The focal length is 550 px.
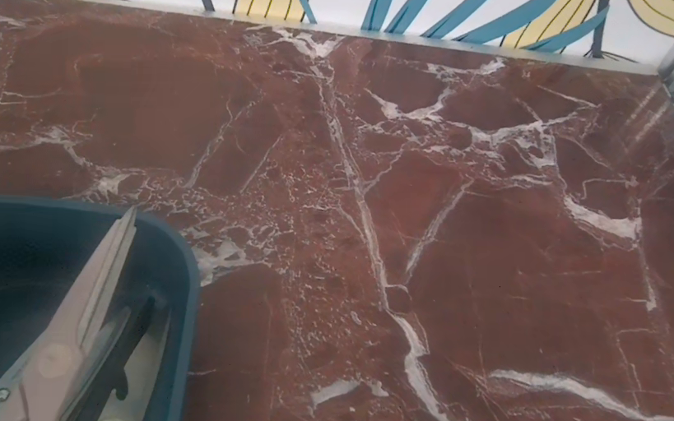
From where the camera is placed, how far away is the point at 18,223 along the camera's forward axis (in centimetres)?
32.8

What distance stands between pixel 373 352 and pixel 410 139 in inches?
7.58

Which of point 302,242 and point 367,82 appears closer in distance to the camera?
point 302,242

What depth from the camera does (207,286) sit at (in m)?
0.383

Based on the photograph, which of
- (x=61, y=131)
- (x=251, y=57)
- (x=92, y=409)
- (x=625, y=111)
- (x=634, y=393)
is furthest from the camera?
(x=625, y=111)

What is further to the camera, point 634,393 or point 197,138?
point 197,138

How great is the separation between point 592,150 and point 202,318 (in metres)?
0.383

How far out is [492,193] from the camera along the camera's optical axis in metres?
0.478

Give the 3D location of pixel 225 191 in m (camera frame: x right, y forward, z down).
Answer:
(-0.088, 0.430, -0.015)

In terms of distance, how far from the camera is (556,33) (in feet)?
2.032

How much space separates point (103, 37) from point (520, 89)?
409mm

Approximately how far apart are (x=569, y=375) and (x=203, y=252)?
0.266 m

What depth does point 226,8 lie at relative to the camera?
0.576 metres

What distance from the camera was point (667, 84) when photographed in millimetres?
649

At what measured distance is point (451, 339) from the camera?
395 mm

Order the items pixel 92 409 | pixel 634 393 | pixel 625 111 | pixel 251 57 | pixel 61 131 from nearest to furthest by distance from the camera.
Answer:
pixel 92 409 < pixel 634 393 < pixel 61 131 < pixel 251 57 < pixel 625 111

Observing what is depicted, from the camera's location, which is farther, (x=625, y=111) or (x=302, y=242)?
(x=625, y=111)

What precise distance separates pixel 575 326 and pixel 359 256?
0.534 feet

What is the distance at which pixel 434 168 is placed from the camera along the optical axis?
482mm

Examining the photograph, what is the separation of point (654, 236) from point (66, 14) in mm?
560

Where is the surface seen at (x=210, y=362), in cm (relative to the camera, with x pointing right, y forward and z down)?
(-8.2, 35.5, 8.9)

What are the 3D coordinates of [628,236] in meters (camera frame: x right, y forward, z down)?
(0.239, 0.479, 0.018)

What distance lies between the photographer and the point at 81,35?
0.495 m
